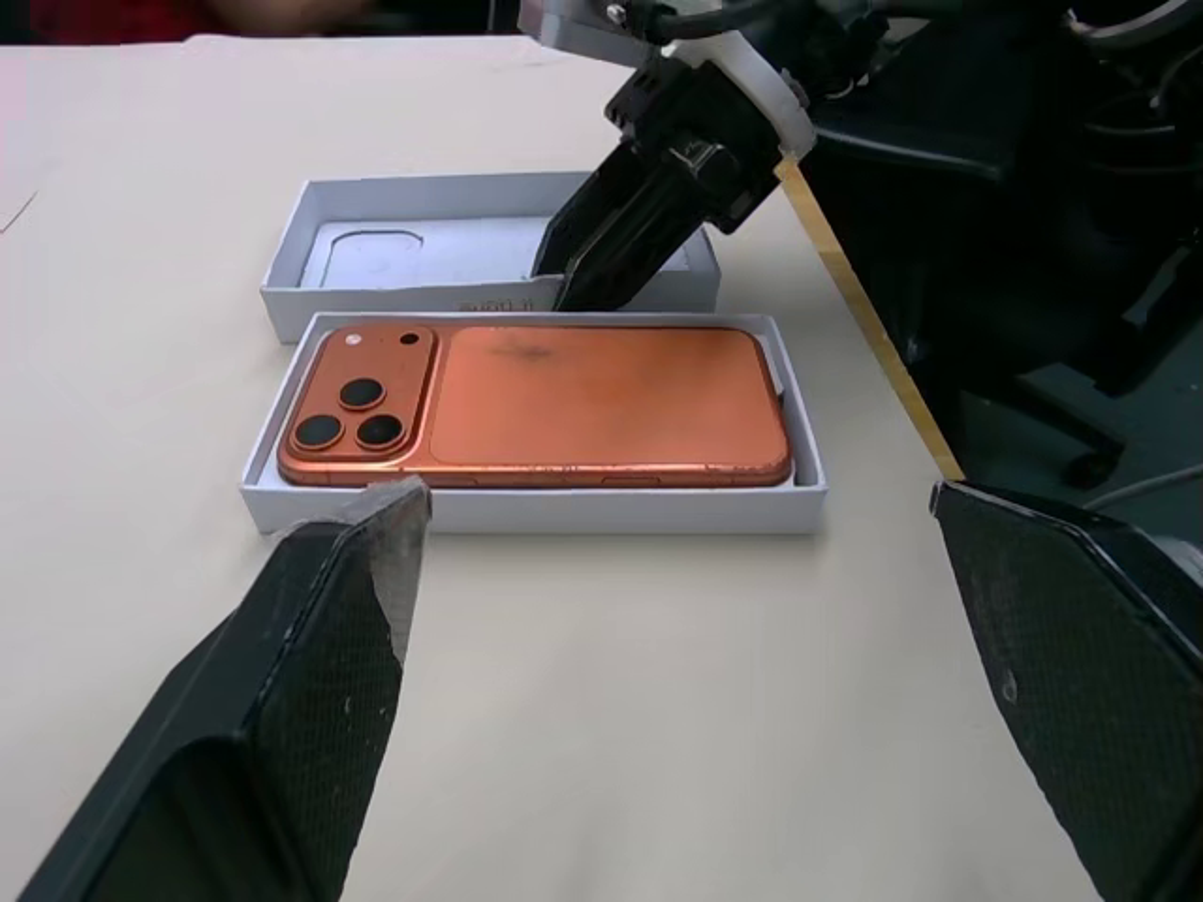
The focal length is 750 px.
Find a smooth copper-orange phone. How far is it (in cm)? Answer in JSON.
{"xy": [457, 404], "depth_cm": 23.9}
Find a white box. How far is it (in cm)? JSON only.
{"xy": [792, 506], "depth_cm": 22.0}
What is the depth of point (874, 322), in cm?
31.1
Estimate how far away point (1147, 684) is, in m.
0.063
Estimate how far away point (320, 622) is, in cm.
6.6
